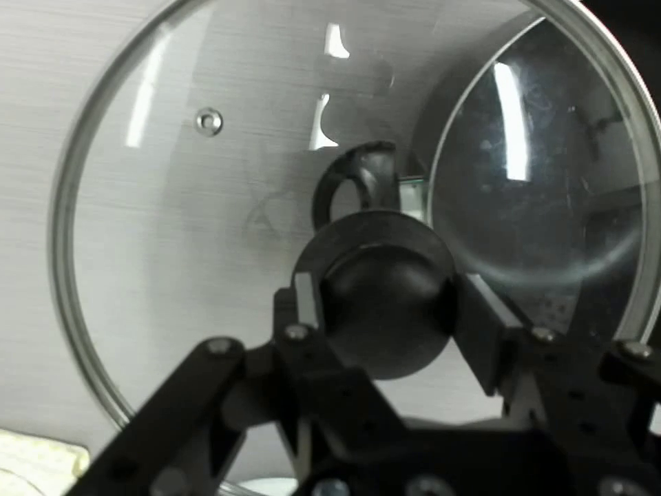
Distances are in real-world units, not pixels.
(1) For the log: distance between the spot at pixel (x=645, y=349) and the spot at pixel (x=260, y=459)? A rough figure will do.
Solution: 472 mm
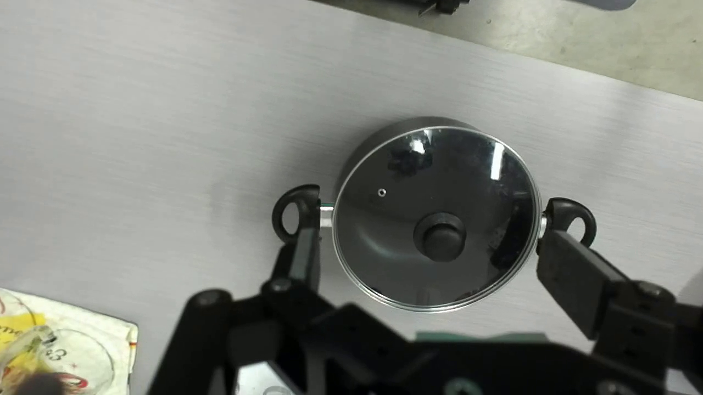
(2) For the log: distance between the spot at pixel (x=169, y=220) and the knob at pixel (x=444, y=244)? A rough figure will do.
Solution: 416 mm
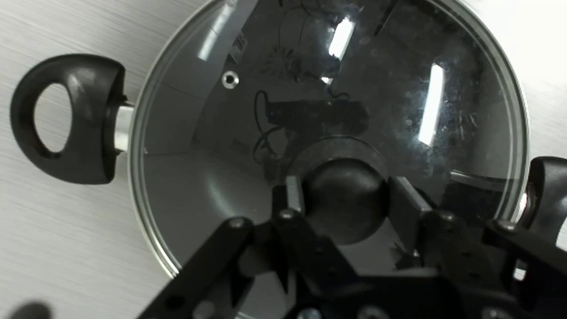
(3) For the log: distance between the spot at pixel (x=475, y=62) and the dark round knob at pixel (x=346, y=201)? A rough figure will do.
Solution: 118 mm
